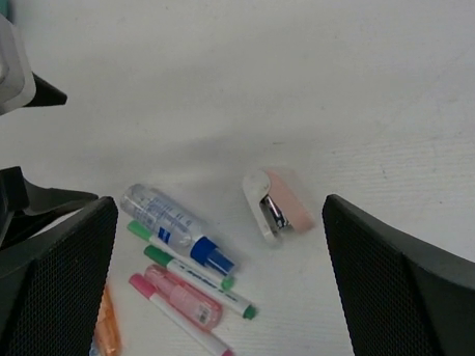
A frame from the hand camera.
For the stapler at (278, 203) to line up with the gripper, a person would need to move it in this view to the left.
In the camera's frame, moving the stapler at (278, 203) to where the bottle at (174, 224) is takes 9.1 cm to the left, 2.3 cm down and 2.9 cm forward.
